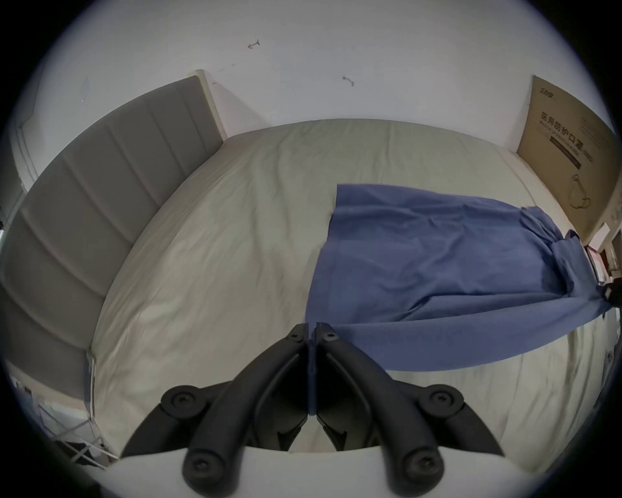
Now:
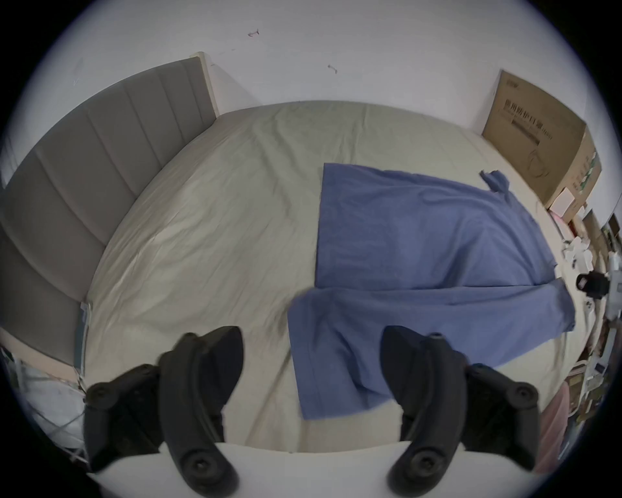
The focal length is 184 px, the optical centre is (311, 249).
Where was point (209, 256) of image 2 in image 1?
[185, 365]
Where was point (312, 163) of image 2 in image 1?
[314, 229]
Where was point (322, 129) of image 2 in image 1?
[335, 165]
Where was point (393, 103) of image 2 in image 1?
[421, 120]
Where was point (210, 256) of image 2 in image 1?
[185, 366]
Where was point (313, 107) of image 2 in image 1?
[327, 129]
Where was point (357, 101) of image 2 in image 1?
[379, 119]
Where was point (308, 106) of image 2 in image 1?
[321, 128]
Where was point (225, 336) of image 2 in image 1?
on the gripper
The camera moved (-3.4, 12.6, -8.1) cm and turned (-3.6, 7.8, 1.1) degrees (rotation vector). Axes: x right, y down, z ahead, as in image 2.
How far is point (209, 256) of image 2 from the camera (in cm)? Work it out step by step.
In image 1: (185, 365)
Lens distortion: too large to triangulate
Depth ≈ 22.9 cm
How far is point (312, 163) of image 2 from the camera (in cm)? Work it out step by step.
In image 1: (314, 229)
Lens distortion: too large to triangulate
Depth ≈ 34.0 cm
